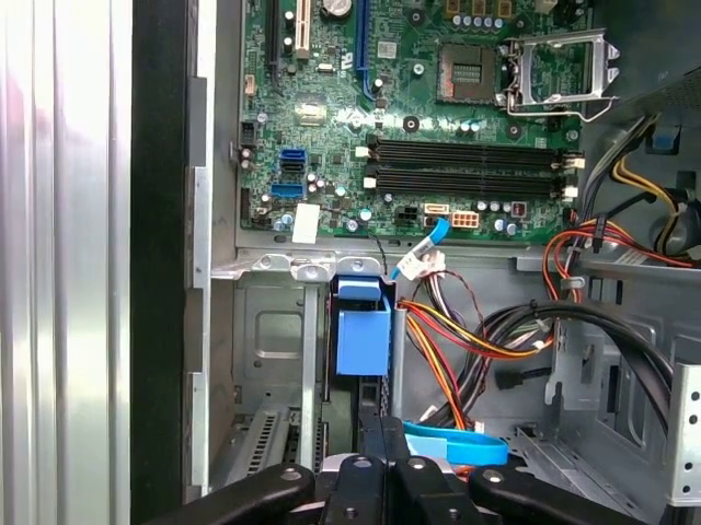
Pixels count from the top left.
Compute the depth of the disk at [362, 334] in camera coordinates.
173 millimeters
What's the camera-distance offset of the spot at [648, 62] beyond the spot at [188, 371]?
98 millimeters
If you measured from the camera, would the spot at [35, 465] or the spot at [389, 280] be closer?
The spot at [389, 280]
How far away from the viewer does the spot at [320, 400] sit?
179 millimeters
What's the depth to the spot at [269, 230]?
308 millimeters
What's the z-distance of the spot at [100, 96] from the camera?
315 millimeters
